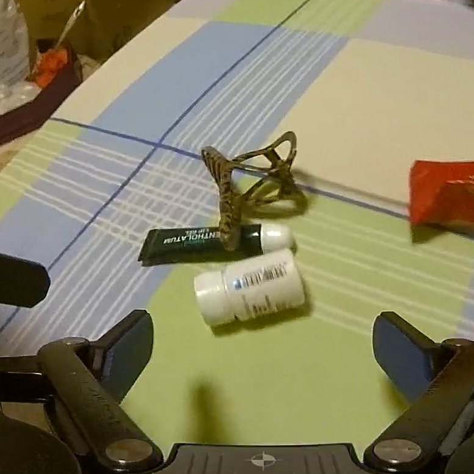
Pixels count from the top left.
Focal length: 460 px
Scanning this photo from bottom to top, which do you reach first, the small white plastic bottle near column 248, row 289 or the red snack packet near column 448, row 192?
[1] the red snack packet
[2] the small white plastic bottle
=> [2]
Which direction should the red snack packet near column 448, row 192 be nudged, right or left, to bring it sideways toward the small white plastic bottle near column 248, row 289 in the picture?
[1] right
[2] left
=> [2]
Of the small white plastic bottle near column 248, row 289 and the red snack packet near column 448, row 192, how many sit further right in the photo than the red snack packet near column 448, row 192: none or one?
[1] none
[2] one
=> [1]
